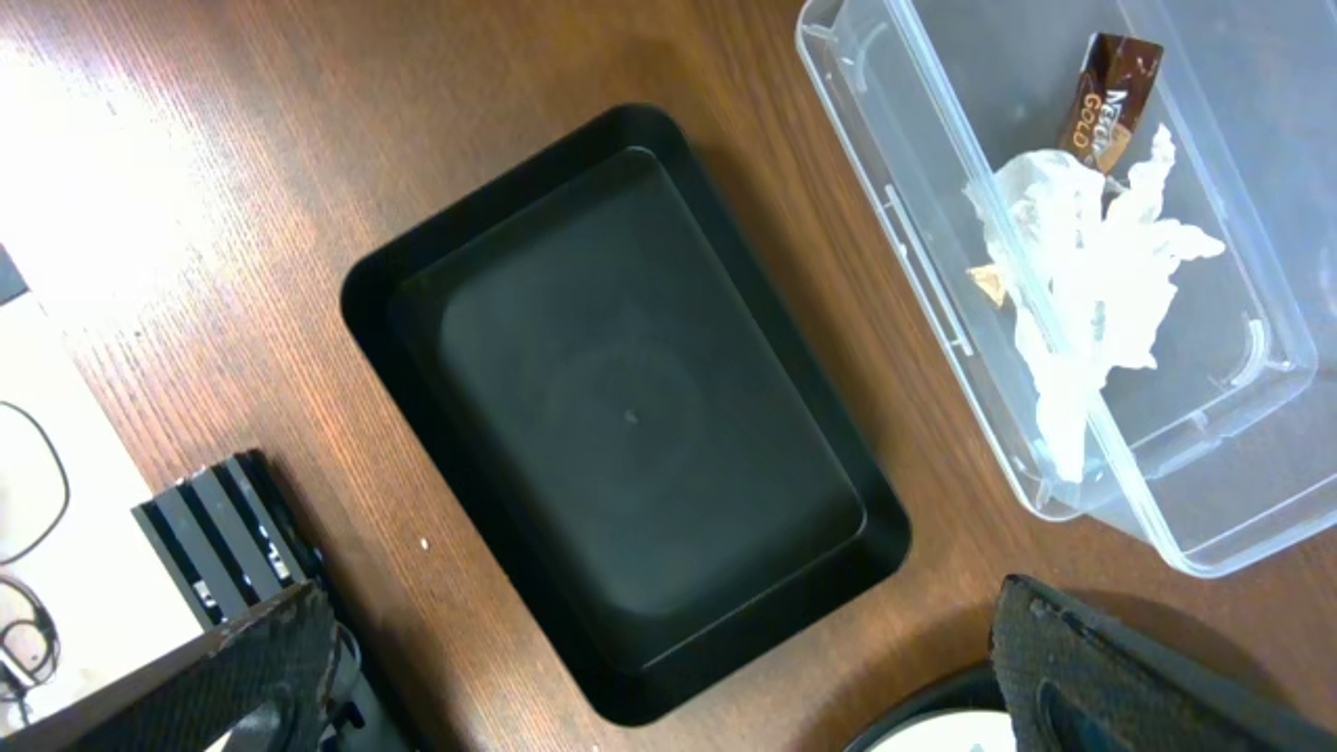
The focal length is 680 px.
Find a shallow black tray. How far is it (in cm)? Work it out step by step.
Pixel: (569, 320)
Edge pixels: (487, 186), (771, 647)
Size in the image = sqrt((771 - 487)**2 + (647 - 186)**2) = 541 px
Real size ~ 27.9 cm
Distance = focal length * real size / size in the image = 680 * 27.9 / 541 = 35.1 cm
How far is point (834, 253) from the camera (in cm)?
37.5
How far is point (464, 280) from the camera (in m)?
0.36
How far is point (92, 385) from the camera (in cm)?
35.6
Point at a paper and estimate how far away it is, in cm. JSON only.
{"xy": [1101, 257], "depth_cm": 33.9}
